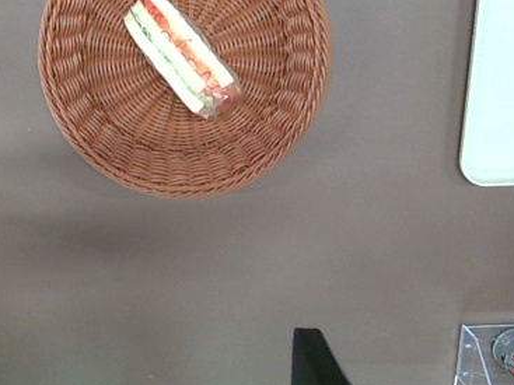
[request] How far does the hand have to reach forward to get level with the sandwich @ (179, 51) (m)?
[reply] Roughly 0.360 meters ahead of the tips.
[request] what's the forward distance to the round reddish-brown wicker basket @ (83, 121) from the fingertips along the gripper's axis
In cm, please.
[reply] Around 42.9 centimeters forward.
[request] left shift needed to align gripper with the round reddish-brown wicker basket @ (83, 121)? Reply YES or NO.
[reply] YES
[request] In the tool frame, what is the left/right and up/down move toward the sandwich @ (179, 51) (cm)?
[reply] It's 1.6 centimeters right and 9.7 centimeters up in the gripper's frame.
